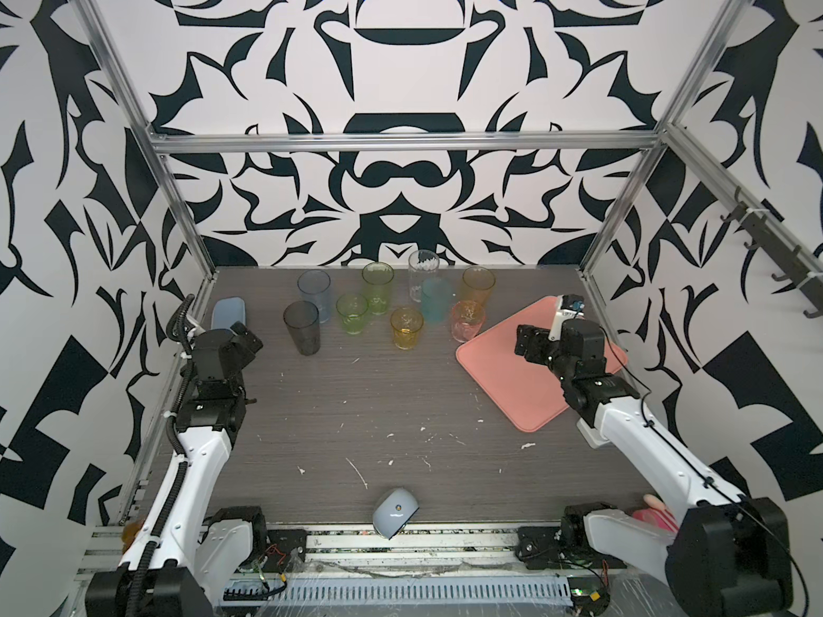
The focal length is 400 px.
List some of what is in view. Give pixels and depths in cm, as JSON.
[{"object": "tall green glass", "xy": [377, 276], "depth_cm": 103.9}, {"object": "dark grey tumbler", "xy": [301, 317], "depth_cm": 95.4}, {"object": "teal dimpled tumbler", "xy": [437, 297], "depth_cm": 106.9}, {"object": "tall amber glass", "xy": [478, 282], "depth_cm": 102.3}, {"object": "clear tall glass", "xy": [424, 266], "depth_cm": 113.7}, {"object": "grey computer mouse", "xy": [396, 507], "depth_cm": 71.4}]
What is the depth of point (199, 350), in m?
0.586
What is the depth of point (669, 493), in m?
0.469
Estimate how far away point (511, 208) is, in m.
1.142
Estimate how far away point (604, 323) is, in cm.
117.5
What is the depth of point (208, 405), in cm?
57.8
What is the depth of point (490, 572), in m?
0.733
